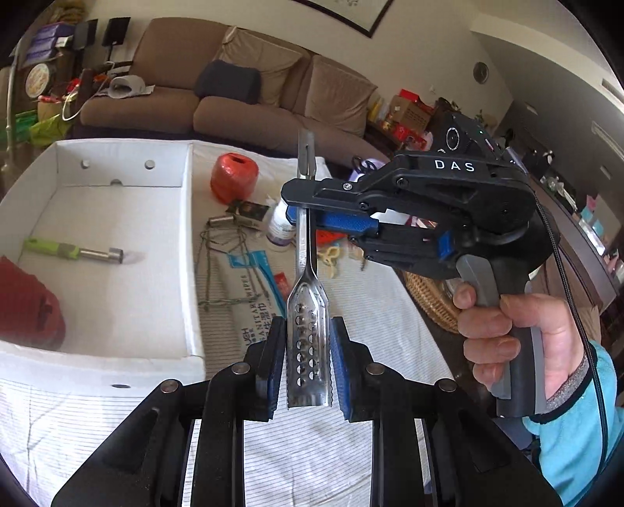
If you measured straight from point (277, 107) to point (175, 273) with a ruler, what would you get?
Around 1470 mm
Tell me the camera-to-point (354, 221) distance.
Around 157 mm
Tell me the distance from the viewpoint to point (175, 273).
Around 307 mm
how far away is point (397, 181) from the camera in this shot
Around 107 mm
